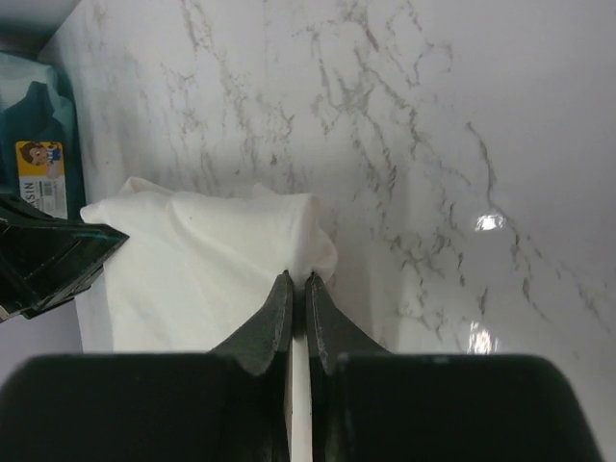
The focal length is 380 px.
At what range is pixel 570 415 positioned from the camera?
30mm

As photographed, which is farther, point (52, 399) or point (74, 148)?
point (74, 148)

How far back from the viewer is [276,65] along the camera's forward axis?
194 millimetres

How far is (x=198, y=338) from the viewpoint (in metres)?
0.25

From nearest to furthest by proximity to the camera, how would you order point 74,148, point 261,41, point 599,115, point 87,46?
point 599,115 → point 261,41 → point 87,46 → point 74,148

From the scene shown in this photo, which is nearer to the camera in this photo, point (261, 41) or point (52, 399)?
point (52, 399)

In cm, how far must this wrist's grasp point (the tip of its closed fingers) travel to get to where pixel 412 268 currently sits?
4.6

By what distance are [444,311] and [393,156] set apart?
0.213ft

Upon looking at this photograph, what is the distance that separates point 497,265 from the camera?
12.9cm

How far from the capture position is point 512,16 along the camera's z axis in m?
0.12

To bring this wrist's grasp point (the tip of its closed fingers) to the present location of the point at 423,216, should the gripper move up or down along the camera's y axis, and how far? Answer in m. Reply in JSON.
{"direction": "up", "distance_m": 0.027}

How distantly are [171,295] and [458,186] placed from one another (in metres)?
0.20

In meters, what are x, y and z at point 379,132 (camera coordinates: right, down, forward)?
(0.030, -0.041, 0.156)

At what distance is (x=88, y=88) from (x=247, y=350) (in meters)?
0.46

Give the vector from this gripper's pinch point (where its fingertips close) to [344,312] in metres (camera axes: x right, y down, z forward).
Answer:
(0.021, 0.019, 0.037)

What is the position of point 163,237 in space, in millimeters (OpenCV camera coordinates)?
(-92, 3, 241)

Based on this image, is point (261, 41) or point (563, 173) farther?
point (261, 41)

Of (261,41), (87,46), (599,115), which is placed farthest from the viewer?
(87,46)

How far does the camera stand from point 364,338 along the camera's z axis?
0.280 ft

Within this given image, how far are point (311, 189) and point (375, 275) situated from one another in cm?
5.4

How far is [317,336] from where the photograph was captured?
0.285ft

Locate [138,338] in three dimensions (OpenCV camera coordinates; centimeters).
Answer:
(-13.5, 8.6, 30.1)

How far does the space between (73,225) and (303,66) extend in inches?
8.50

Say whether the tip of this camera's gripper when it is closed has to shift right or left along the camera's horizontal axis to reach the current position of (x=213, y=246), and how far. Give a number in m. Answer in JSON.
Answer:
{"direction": "left", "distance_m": 0.046}

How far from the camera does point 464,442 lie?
0.03m

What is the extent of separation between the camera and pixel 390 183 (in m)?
0.15

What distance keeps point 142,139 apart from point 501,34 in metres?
0.30
